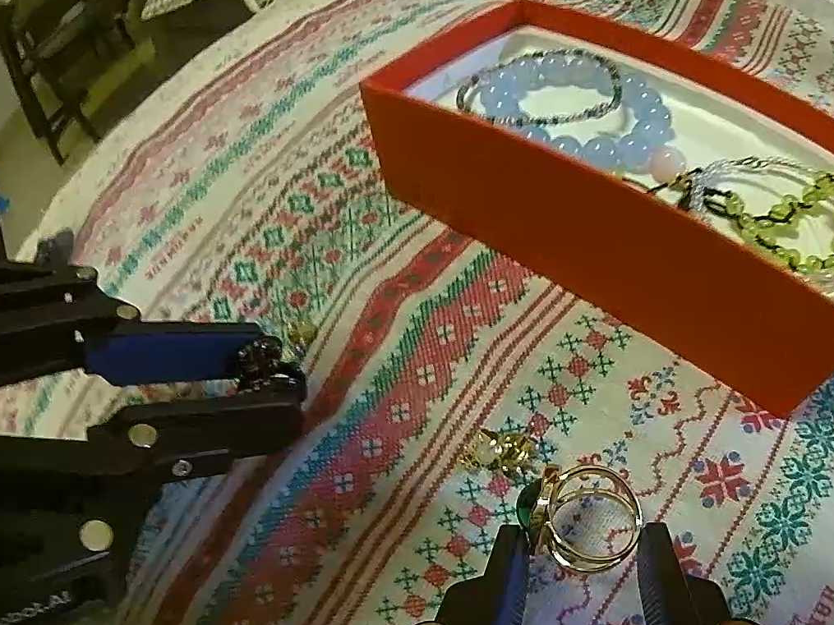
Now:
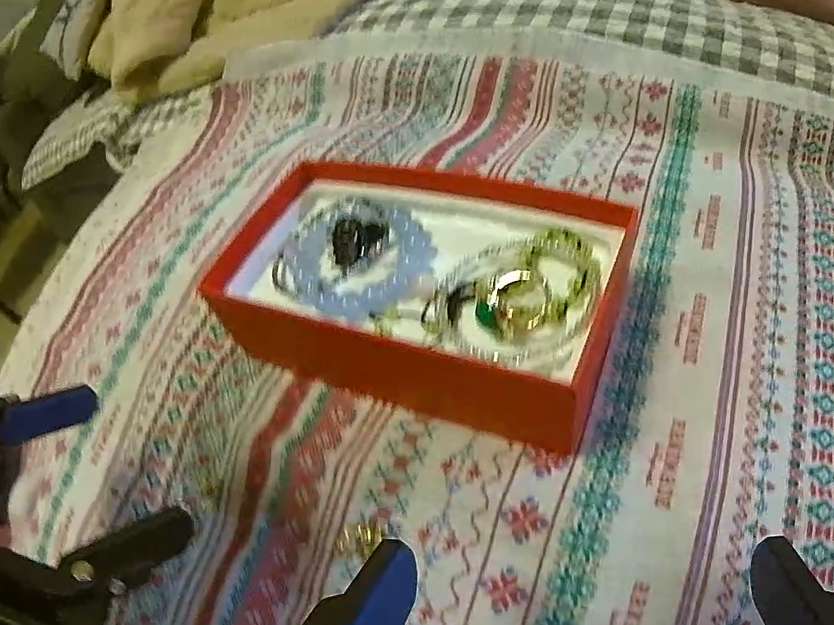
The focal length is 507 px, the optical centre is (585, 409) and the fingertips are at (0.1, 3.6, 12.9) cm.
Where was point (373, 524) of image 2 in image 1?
[525, 437]
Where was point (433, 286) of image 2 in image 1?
[679, 165]
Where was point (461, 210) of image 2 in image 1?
[705, 104]
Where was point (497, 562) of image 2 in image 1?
[674, 524]
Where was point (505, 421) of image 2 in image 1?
[737, 350]
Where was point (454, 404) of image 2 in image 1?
[665, 313]
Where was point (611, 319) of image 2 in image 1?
out of view
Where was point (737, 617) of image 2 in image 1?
out of view
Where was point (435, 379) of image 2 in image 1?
[669, 269]
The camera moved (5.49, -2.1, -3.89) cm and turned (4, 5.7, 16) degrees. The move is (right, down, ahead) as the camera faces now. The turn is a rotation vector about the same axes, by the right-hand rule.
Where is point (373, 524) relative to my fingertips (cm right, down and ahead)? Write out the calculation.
In image 1: (525, 437)
Lens distortion: too large to triangulate
Estimated depth ≈ 18.5 cm
Right of the camera ≈ -8.4 cm
Down from the camera ≈ 4.6 cm
Offset = (right, down, depth) - fingertips = (-8.4, 4.6, 18.5) - (0.1, 3.6, 12.9) = (-8.5, 1.0, 5.6) cm
Between the fingers? no
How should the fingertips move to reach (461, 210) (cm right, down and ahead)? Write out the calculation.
In image 1: (705, 104)
Lens distortion: too large to triangulate
Estimated depth ≈ 21.1 cm
Right of the camera ≈ -5.6 cm
Down from the camera ≈ -9.0 cm
Offset = (right, down, depth) - fingertips = (-5.6, -9.0, 21.1) - (0.1, 3.6, 12.9) = (-5.7, -12.6, 8.2) cm
Between the fingers? no
